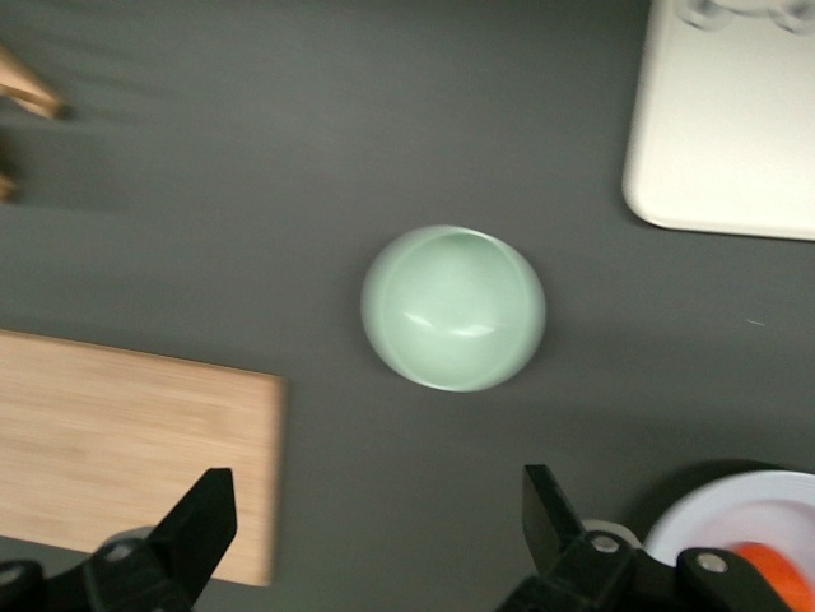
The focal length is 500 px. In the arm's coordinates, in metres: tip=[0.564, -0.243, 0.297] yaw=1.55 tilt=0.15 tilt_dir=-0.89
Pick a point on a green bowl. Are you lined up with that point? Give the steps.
Green bowl: at (453, 306)
Spot straight below the gripper: (436, 321)
Offset right in the picture ≈ 0.015 m
Offset up in the picture ≈ 0.013 m
Picture right, in the arm's axes = (cos(yaw), sin(yaw)) = (cos(1.55), sin(1.55)) = (0.021, 1.000)
Picture up, in the arm's axes = (-sin(yaw), cos(yaw)) = (-1.000, 0.021)
Move = offset right × picture right + offset up × picture up = 0.015 × (0.021, 1.000) + 0.013 × (-1.000, 0.021) = (-0.013, 0.015) m
Target = tip + move = (0.564, -0.243) + (-0.013, 0.015) = (0.551, -0.228) m
Length of the move = √((-0.013)² + 0.015²) = 0.01985 m
Lined up (within 0.02 m)? 0.01985 < 0.02, so yes
